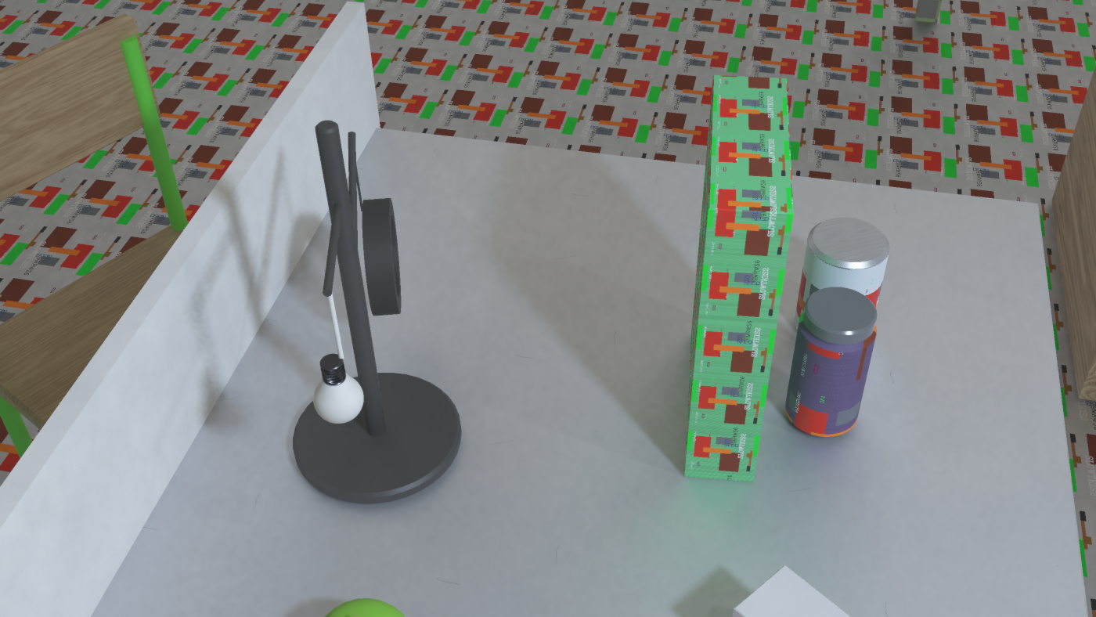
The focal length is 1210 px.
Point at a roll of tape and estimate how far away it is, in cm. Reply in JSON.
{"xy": [381, 257], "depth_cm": 105.5}
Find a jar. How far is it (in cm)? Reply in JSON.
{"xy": [831, 361], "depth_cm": 101.2}
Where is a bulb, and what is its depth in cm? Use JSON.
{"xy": [337, 392], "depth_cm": 86.5}
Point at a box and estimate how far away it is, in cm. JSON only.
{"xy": [738, 274], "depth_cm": 89.0}
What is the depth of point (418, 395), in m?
1.108
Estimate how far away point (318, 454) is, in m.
1.057
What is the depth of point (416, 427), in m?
1.078
